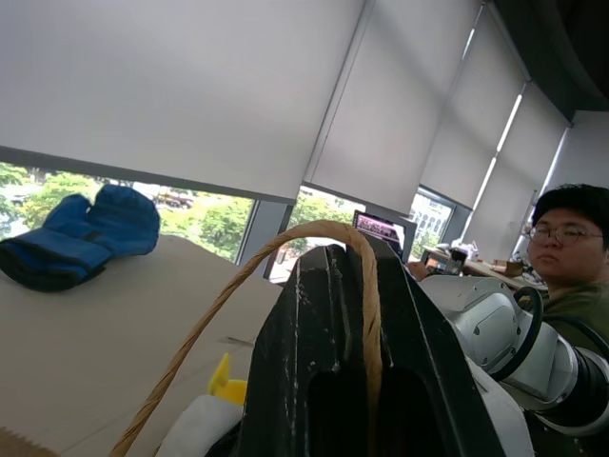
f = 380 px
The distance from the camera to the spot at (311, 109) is 123.0 cm.
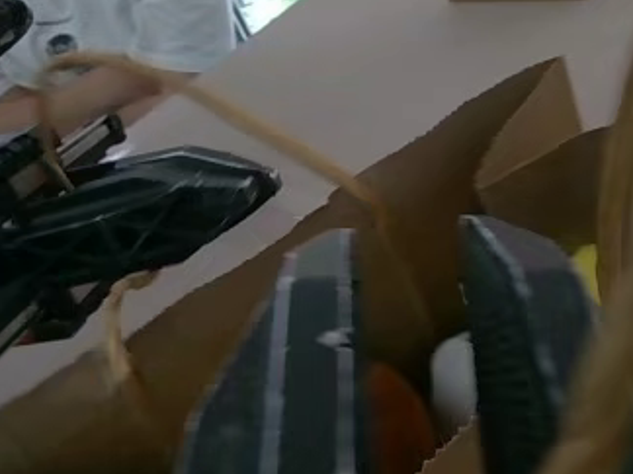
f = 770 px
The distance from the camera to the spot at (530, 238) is 9.0 cm.
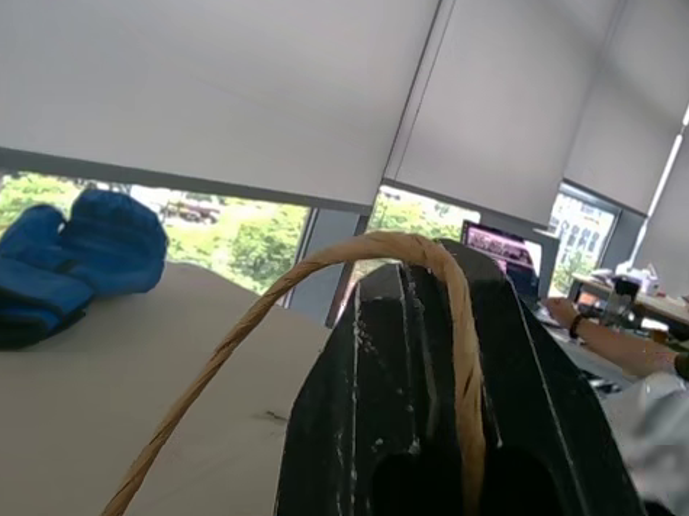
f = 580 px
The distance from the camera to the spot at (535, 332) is 6.7 cm.
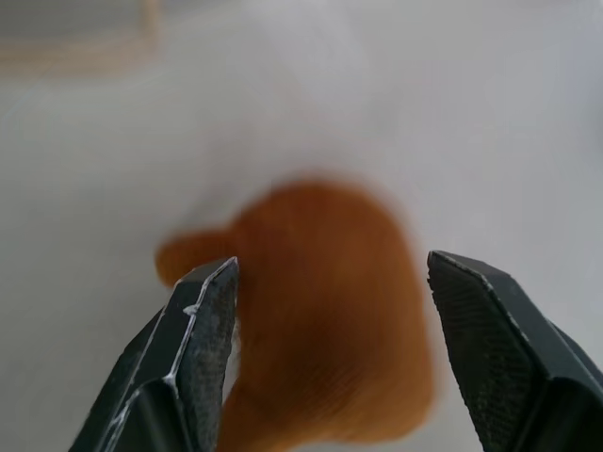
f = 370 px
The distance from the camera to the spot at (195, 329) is 6.8 cm.
